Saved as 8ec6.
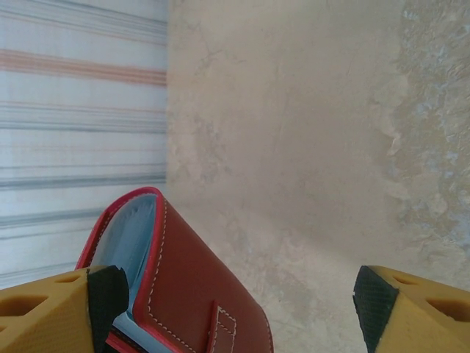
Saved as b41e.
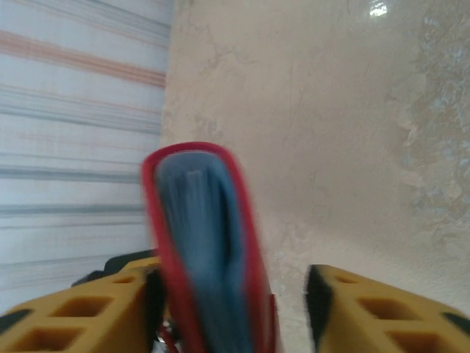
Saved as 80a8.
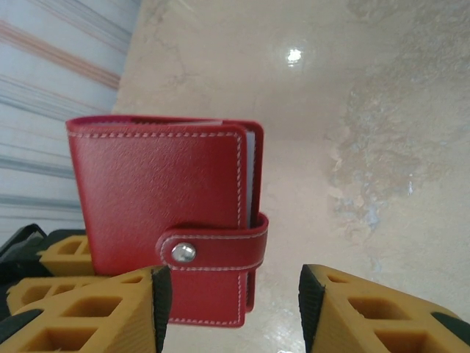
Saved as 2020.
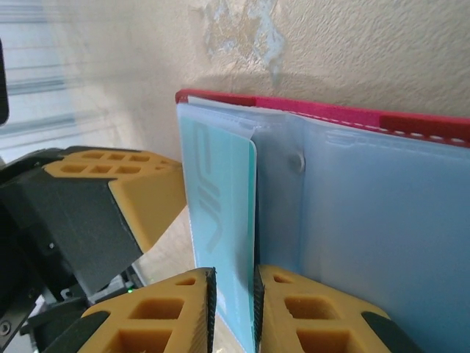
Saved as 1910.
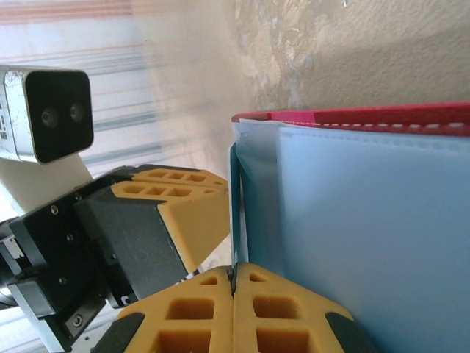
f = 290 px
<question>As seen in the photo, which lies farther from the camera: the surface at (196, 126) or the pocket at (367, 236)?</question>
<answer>The surface at (196, 126).</answer>
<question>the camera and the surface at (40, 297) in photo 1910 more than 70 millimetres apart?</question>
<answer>Yes.</answer>
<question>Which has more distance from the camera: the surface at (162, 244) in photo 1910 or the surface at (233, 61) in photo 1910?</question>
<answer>The surface at (233, 61) in photo 1910.</answer>
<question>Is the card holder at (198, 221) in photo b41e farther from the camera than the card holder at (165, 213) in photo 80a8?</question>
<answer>No.</answer>
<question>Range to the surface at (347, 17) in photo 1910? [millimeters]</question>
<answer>76 millimetres.</answer>
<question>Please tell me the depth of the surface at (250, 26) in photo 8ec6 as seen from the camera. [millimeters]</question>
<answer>319 millimetres.</answer>
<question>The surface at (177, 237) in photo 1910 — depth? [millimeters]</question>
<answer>125 millimetres.</answer>
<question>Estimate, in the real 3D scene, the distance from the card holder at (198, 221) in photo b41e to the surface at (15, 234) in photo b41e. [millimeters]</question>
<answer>615 millimetres.</answer>
